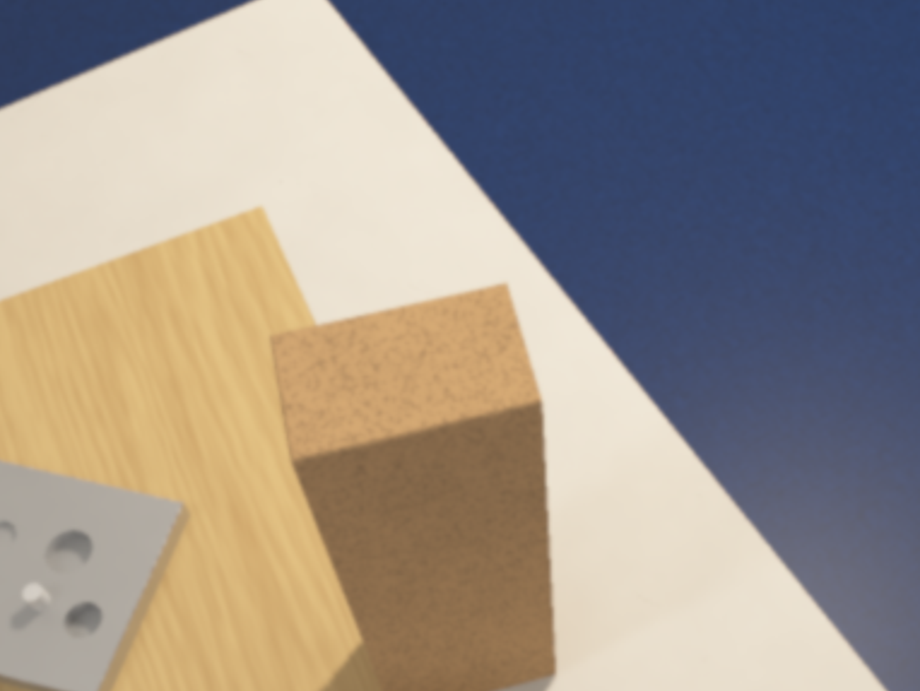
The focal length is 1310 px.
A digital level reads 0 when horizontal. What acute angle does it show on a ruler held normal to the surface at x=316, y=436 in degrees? 90
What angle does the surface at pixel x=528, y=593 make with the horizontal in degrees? 90
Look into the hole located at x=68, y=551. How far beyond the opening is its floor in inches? 0.4
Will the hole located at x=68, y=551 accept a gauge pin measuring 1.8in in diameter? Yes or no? no
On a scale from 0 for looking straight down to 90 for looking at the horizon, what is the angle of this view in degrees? 33
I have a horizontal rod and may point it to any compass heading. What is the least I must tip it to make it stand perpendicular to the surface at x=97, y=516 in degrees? 90
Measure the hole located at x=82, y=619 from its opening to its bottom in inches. 0.4
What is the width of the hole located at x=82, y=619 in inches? 0.7
